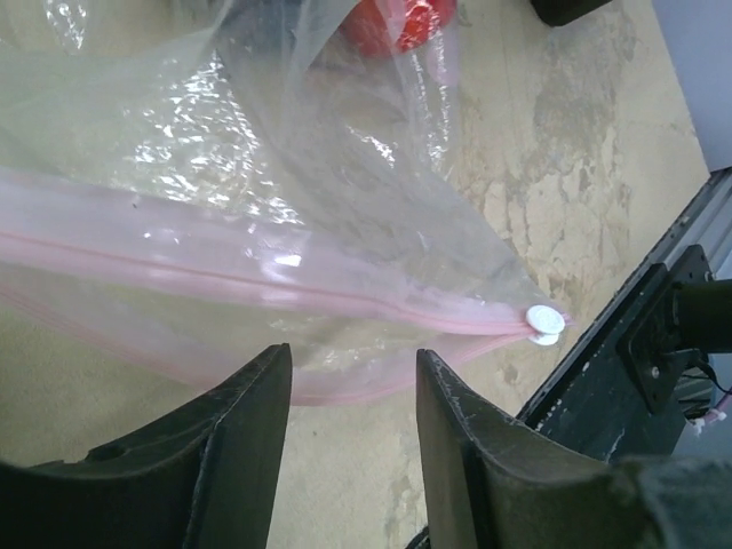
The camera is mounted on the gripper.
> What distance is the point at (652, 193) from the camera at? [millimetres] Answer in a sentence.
The point at (652, 193) lies at roughly 466 millimetres from the camera.
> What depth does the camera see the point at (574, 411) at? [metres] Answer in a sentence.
Relative to the camera, the point at (574, 411) sits at a depth of 0.337 metres.
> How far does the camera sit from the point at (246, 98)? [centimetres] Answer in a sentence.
Relative to the camera, the point at (246, 98) sits at a depth of 22.6 centimetres.
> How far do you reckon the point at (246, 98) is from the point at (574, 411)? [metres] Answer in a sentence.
Measured in 3D, the distance from the point at (246, 98) to the point at (574, 411) is 0.288 metres.
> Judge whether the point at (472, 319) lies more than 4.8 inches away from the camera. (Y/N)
Y.
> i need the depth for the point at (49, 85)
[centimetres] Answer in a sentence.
The point at (49, 85) sits 18.1 centimetres from the camera.
